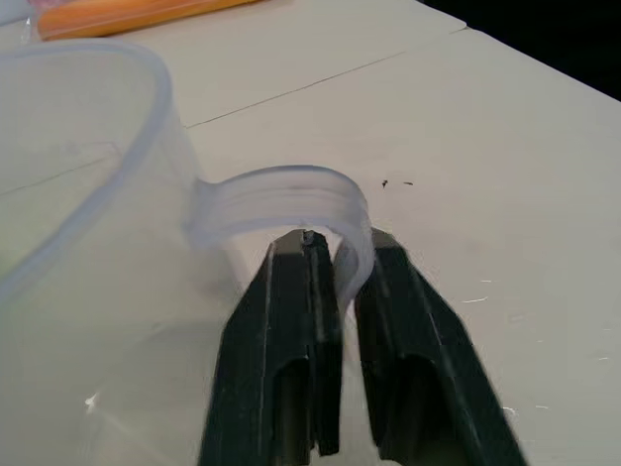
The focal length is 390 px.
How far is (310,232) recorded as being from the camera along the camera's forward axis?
7.9cm

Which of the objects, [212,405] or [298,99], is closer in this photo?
[212,405]

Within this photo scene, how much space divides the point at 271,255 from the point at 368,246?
19 millimetres

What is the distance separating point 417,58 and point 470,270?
0.209m

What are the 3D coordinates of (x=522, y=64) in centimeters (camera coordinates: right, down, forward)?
(15.1, -11.9, 27.0)

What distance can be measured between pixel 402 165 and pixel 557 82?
133mm

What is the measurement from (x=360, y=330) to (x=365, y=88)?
241 millimetres

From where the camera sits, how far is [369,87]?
0.910ft

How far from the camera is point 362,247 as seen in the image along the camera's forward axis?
7.3 centimetres

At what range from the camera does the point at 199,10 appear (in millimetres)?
401

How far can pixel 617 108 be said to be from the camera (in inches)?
8.70

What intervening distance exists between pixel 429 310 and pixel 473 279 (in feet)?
0.331

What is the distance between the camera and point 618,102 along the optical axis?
0.737 ft

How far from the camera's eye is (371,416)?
0.225 ft

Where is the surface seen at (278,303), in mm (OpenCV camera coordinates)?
(-5, 12, 66)

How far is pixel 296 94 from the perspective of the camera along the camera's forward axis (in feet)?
0.926

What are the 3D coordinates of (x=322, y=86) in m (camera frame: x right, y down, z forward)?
(0.009, -0.109, 0.287)

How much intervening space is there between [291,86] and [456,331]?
258 millimetres

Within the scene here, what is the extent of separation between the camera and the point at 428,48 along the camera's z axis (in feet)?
1.018
